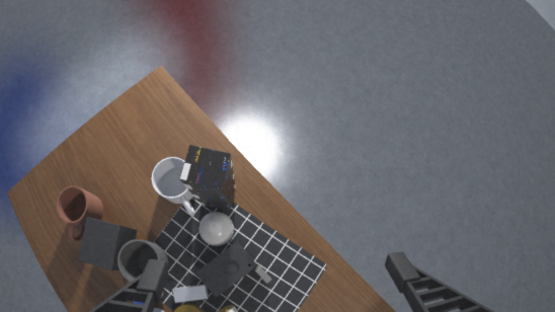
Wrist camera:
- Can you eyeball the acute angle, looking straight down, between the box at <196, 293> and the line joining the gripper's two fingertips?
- 11°
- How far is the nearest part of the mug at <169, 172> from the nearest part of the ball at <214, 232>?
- 1.7 centimetres
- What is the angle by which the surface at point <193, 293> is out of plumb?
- 90°
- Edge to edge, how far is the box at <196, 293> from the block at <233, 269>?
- 0.7 centimetres
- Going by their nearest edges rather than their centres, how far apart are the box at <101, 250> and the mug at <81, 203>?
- 1.7 centimetres
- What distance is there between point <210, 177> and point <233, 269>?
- 20.9 centimetres
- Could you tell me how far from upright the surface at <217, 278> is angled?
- 90°
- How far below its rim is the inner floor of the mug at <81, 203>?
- 7.2 centimetres
